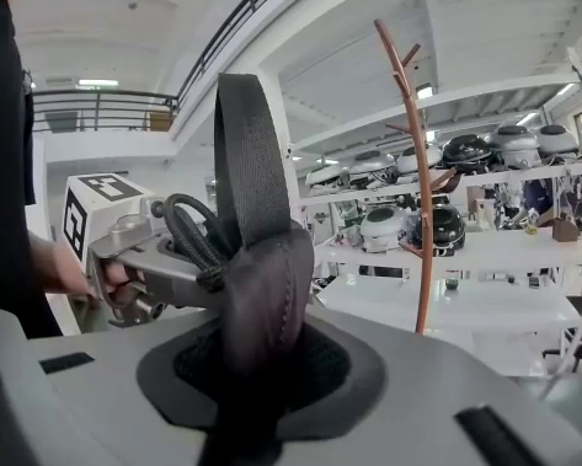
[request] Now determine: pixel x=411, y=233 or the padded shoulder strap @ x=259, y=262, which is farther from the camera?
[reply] Pixel x=411, y=233 is the more distant one.
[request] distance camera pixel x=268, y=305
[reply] 0.08 metres or so.
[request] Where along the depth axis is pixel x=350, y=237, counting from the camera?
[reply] The depth is 1.79 metres.
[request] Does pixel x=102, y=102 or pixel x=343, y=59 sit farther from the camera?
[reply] The farther one is pixel x=102, y=102.
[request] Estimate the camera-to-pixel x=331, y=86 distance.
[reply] It's 2.54 metres away.
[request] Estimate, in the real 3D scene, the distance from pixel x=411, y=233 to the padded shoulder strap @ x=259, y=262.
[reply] That's roughly 1.70 metres.
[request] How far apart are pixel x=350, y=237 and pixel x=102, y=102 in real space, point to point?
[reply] approx 5.55 metres
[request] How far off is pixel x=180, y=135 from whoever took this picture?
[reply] Roughly 3.21 metres.
